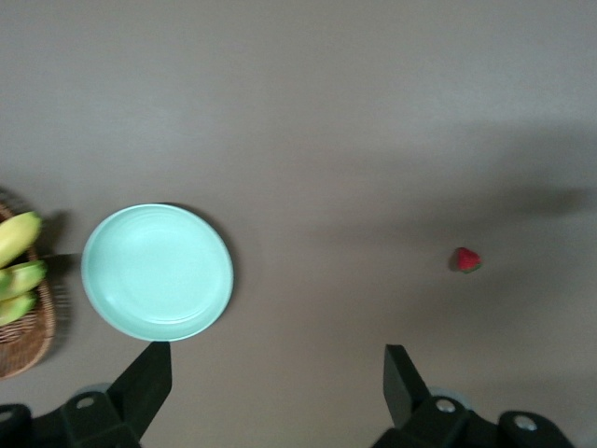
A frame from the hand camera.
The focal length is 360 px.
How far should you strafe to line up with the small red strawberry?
right: 24.8cm
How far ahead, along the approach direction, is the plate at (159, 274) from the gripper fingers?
34.2cm
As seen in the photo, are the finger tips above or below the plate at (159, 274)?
below
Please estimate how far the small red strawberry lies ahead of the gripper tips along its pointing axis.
34.6cm
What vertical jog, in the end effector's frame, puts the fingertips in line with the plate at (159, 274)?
down: 3.4cm
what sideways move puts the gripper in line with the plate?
left: 19.1cm
